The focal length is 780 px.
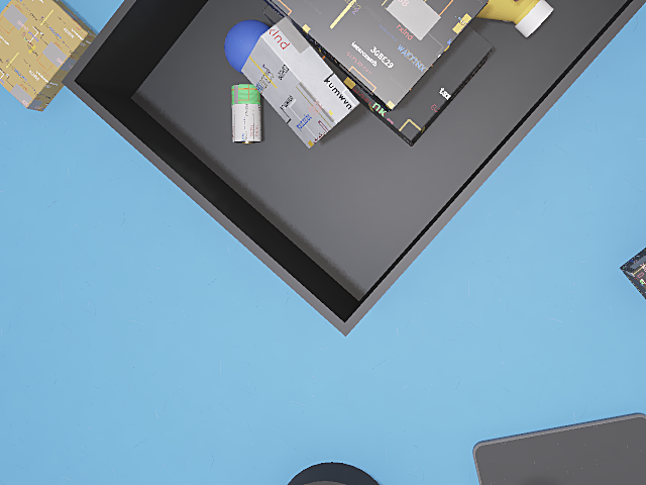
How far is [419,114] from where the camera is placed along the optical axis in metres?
0.63

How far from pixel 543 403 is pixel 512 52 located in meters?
0.31

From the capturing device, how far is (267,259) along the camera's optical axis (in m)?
0.60

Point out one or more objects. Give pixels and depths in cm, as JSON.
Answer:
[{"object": "box", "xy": [298, 82], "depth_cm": 57.7}, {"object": "battery", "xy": [245, 114], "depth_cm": 68.5}]

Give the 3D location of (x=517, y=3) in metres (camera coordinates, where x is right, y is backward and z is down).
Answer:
(0.153, -0.610, -0.188)

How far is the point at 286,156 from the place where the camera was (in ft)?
2.33

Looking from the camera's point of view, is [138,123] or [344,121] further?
[344,121]

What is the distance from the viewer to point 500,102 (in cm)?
67.9

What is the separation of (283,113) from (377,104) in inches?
3.04

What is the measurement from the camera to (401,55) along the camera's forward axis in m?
0.56

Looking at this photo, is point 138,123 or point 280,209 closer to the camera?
point 138,123

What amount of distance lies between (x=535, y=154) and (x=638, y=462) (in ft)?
0.93

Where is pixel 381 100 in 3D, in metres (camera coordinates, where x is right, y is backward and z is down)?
(0.043, -0.571, -0.104)

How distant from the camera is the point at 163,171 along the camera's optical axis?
60.5cm

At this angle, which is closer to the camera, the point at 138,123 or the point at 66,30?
the point at 138,123

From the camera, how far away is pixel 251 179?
71.5 centimetres

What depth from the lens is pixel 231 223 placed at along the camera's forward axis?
1.969 ft

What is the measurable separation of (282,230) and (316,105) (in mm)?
164
